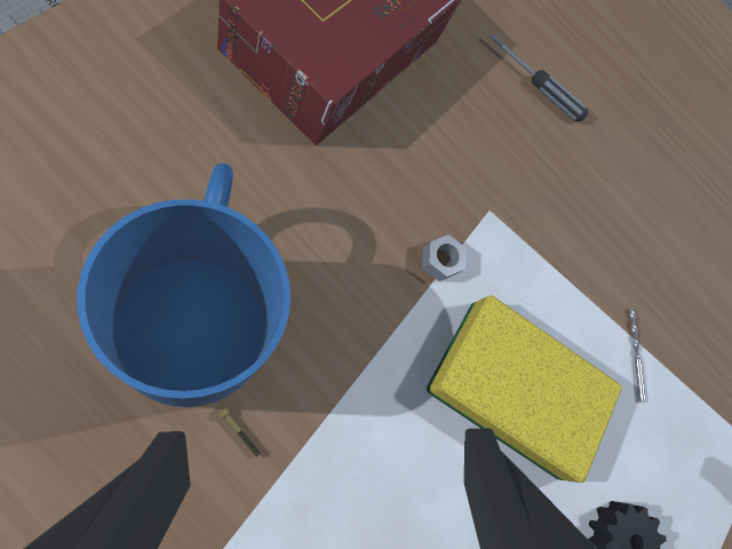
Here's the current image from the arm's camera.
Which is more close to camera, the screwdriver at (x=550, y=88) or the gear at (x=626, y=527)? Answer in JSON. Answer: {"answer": "gear"}
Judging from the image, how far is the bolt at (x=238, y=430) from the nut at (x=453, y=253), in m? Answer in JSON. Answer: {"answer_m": 0.179}
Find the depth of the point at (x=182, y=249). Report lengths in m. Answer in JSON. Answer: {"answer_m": 0.326}
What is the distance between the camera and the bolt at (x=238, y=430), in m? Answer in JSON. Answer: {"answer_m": 0.329}
